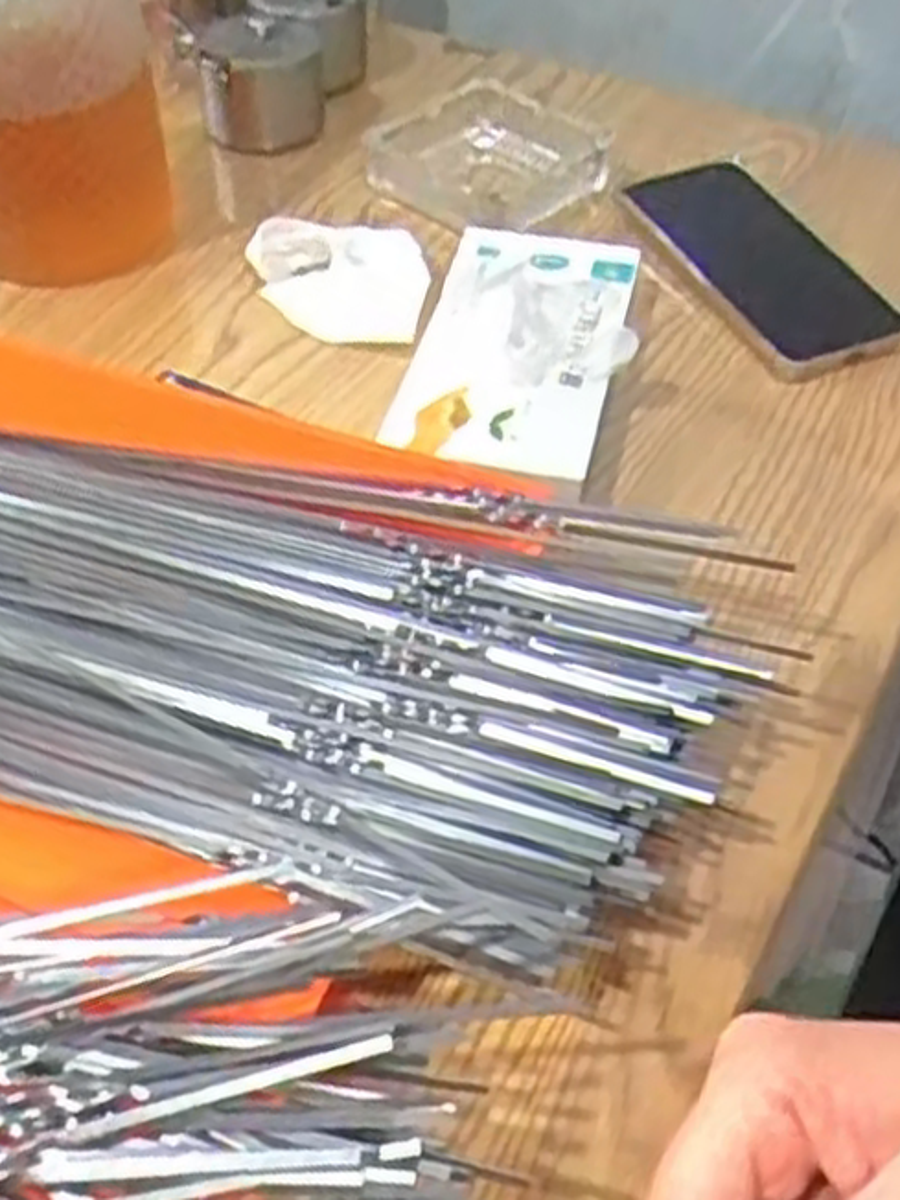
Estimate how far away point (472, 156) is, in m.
0.69
